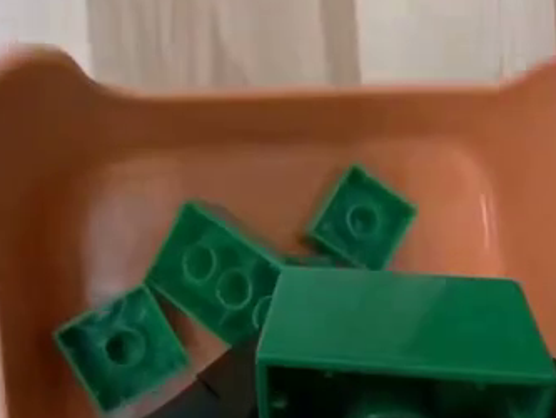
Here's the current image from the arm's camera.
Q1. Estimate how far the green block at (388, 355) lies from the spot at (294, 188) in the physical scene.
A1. about 15.3 centimeters

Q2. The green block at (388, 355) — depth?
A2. about 6.2 centimeters

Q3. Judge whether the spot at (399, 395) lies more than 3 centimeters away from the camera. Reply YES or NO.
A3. YES

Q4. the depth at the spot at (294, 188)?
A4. about 21.3 centimeters

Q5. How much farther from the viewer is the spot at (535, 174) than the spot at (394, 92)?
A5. about 2.9 centimeters

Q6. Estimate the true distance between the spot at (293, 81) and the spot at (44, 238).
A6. about 11.0 centimeters

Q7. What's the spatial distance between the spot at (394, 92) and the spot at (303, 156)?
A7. about 5.0 centimeters

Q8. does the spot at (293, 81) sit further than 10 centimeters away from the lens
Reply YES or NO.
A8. YES

